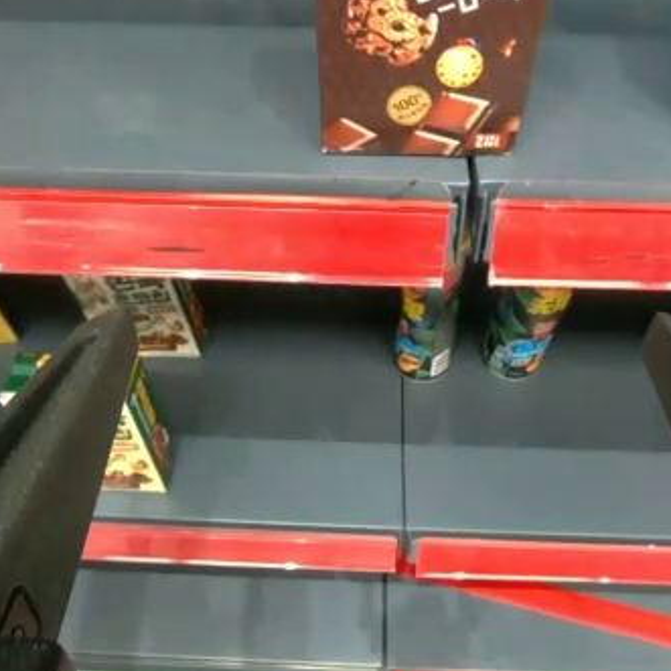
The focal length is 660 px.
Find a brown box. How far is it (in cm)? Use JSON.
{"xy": [424, 47], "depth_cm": 28.6}
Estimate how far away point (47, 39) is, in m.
0.37
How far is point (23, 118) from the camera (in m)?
0.33
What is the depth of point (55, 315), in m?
0.77
